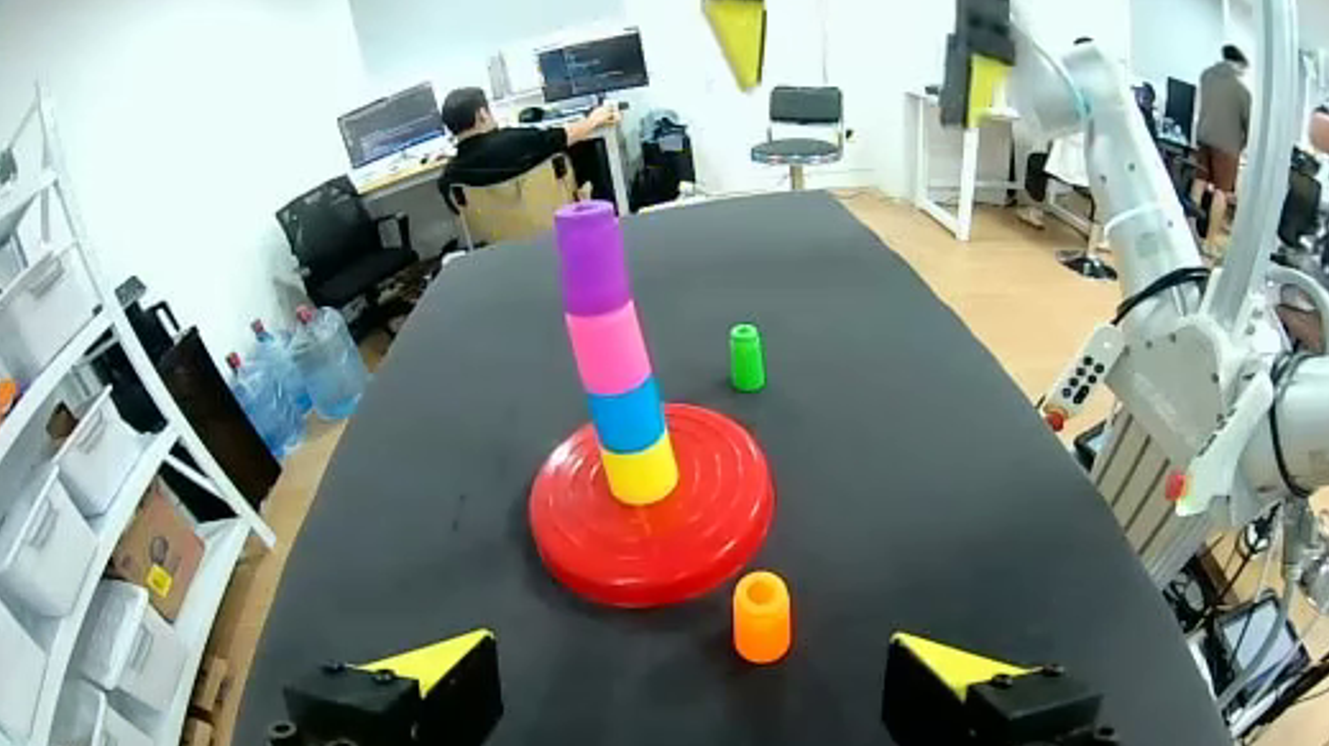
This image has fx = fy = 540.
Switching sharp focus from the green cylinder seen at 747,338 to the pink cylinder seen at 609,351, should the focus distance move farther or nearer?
nearer
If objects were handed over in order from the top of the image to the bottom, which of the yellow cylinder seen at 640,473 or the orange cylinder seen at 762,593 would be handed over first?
the yellow cylinder
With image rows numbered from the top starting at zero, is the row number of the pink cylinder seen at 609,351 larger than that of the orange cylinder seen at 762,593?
no
